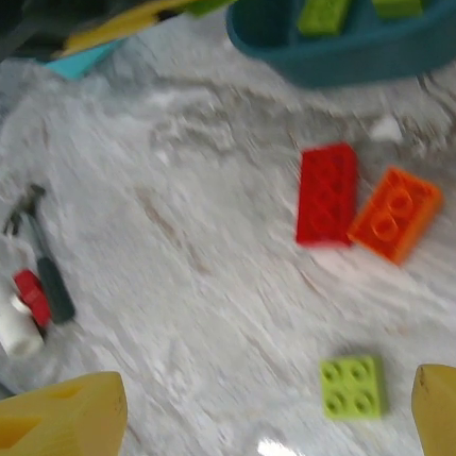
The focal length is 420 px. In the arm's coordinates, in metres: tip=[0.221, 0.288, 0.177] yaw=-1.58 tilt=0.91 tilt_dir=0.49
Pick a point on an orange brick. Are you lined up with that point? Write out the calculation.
Orange brick: at (405, 203)
Going straight down, the gripper lands at: (424, 375)
Offset right in the picture ~ 0.006 m (measured parallel to the ground, though from here the point appears left of the landing spot)
Offset up in the picture ~ 0.092 m
Picture right, in the arm's axes = (cos(yaw), sin(yaw)) = (cos(-1.58), sin(-1.58)) = (-0.009, -1.000)
Picture up, in the arm's axes = (-sin(yaw), cos(yaw)) = (1.000, -0.009)
Move = offset right * picture right + offset up * picture up = 0.006 * (-0.009, -1.000) + 0.092 * (1.000, -0.009) = (0.092, -0.007) m
Goal = tip + move = (0.221, 0.288) + (0.092, -0.007) = (0.313, 0.281) m
Distance to move = sqrt(0.092**2 + (-0.007)**2) = 0.092 m
Lined up (within 0.02 m)? 0.092 >= 0.02, so no
